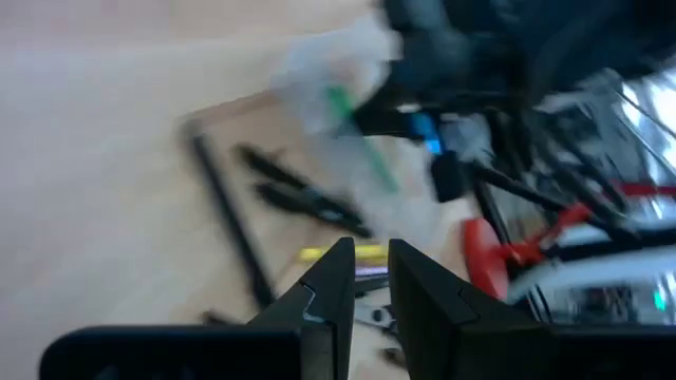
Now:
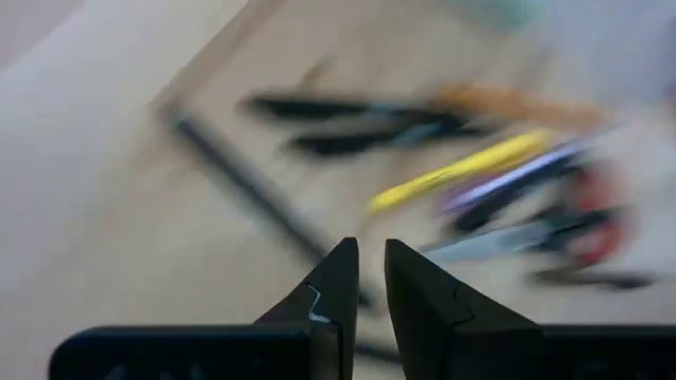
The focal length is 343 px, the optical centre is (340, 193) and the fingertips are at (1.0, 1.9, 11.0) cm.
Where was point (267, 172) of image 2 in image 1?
[238, 198]
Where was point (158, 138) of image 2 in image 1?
[176, 140]
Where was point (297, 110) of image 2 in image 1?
[264, 169]
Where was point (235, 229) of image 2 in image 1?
[208, 233]
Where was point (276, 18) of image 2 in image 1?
[265, 110]
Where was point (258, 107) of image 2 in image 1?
[243, 154]
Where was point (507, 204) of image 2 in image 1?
[375, 289]
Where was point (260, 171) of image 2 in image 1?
[234, 195]
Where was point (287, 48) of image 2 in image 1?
[268, 129]
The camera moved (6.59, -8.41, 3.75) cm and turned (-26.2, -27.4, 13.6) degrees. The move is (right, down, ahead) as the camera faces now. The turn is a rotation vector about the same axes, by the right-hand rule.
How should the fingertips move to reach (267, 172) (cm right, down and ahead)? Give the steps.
Same point in image 1: (238, 198)
Lens distortion: small
Corrected for the turn = (238, 198) rotated by (26.2, 27.4, -13.6) degrees = (389, 37)
Disparity in y = 37 - 172 = -135 px
Pixels from centre = 37 - 193 = -156 px
Depth = (focal length × move down - pixels from centre × move ahead) / disparity = (343 × (-8.41) - (-156) × 3.75) / (-135) = (-2884.63 - (-585)) / (-135) = -2299.63 / (-135) = 17.0 cm
Right of the camera = (x - centre x) × depth / focal length = (267 - 340) × 17.0 / 343 = -3.6 cm
Down from the camera = (y - centre y) × depth / focal length = (172 - 193) × 17.0 / 343 = -1.0 cm
From the fingertips = (right, down, depth) - fingertips = (-3.6, -1.0, 17.0) - (1.0, 1.9, 11.0) = (-4.6, -2.9, 6.0) cm
Between the fingers? no
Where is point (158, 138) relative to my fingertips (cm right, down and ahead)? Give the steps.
Same point in image 1: (176, 140)
Lens distortion: small
Corrected for the turn = (176, 140) rotated by (26.2, 27.4, -13.6) degrees = (313, -4)
Disparity in x = 313 - 158 = 155 px
Pixels from centre = 313 - 340 = -27 px
Depth = (focal length × move right - pixels from centre × move ahead) / disparity = (343 × 6.59 - (-27) × 3.75) / 155 = (2260.37 - (-101.25)) / 155 = 2361.62 / 155 = 15.2 cm
Right of the camera = (x - centre x) × depth / focal length = (158 - 340) × 15.2 / 343 = -8.1 cm
Down from the camera = (y - centre y) × depth / focal length = (138 - 193) × 15.2 / 343 = -2.4 cm
From the fingertips = (right, down, depth) - fingertips = (-8.1, -2.4, 15.2) - (1.0, 1.9, 11.0) = (-9.1, -4.3, 4.2) cm
Between the fingers? no
